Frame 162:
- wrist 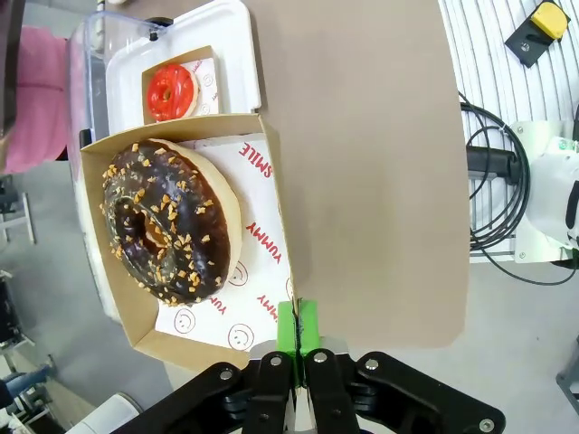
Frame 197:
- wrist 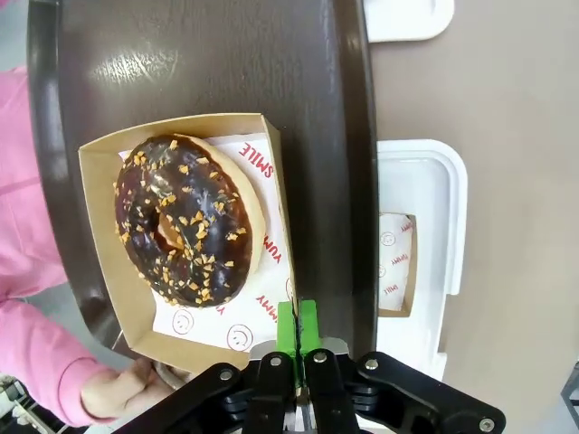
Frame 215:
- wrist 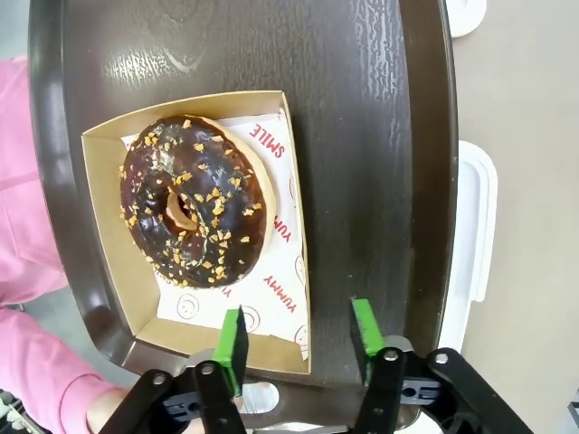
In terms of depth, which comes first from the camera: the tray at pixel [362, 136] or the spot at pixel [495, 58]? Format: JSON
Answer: {"result": "tray at pixel [362, 136]"}
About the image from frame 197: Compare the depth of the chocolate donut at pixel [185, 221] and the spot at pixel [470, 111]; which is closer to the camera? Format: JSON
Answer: {"result": "chocolate donut at pixel [185, 221]"}
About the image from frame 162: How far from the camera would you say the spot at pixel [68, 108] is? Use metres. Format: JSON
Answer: {"result_m": 0.332}
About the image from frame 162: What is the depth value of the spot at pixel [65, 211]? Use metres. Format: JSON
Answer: {"result_m": 2.167}
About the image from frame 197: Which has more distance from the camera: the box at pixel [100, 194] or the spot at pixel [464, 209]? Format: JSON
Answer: {"result": "spot at pixel [464, 209]"}
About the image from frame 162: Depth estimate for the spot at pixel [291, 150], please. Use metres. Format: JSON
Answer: {"result_m": 0.434}
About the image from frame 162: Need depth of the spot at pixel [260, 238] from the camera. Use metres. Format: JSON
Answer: {"result_m": 0.178}
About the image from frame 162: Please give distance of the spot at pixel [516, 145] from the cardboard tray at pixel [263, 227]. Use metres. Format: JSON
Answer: {"result_m": 0.457}
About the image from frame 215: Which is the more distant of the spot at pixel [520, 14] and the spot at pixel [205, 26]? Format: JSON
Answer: {"result": "spot at pixel [520, 14]"}
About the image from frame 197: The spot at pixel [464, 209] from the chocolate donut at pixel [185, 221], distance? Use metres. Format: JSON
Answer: {"result_m": 0.294}
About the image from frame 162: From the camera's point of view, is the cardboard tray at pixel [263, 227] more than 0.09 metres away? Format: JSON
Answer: {"result": true}
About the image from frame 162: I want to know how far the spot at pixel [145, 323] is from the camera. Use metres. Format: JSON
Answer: {"result_m": 0.219}
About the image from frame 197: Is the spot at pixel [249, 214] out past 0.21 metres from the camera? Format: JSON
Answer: {"result": false}
